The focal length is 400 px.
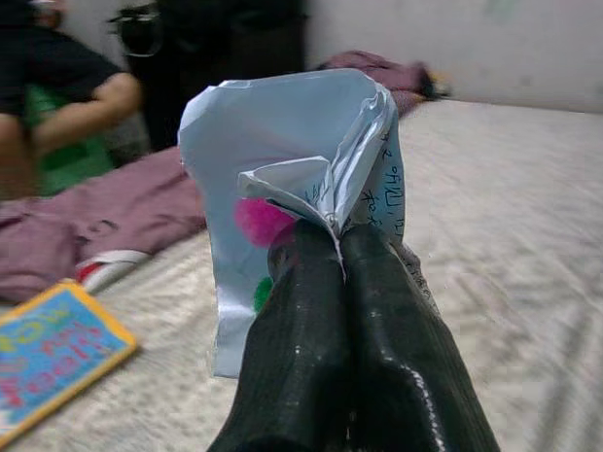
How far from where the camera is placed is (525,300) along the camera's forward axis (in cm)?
46.5

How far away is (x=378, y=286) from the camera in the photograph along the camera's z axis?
67mm

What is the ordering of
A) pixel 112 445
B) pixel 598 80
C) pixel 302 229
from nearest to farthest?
pixel 302 229, pixel 112 445, pixel 598 80

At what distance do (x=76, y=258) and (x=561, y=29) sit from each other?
47.09 inches

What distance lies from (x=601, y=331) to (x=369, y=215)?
445mm

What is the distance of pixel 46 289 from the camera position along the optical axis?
0.54m

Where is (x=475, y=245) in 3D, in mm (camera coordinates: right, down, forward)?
(250, 28, 567)

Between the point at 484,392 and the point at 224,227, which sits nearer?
the point at 224,227

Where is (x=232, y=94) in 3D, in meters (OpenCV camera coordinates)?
(-0.019, -0.036, 0.107)

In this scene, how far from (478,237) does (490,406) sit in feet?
0.93

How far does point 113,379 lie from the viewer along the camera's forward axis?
1.409 ft

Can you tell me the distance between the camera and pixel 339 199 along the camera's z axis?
0.10m

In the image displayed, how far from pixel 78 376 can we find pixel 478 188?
26.55 inches

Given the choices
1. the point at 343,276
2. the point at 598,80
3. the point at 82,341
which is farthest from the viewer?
the point at 598,80

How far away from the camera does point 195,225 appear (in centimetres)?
67.0

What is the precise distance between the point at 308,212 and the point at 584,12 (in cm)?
119.8

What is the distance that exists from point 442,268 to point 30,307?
0.54 m

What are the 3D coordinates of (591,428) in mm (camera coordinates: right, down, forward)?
(245, 170, 334)

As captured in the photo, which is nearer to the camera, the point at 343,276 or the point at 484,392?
the point at 343,276

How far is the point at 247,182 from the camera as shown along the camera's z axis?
109 millimetres

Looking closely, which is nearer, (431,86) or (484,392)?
(484,392)

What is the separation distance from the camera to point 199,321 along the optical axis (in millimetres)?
492

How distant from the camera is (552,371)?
0.38m
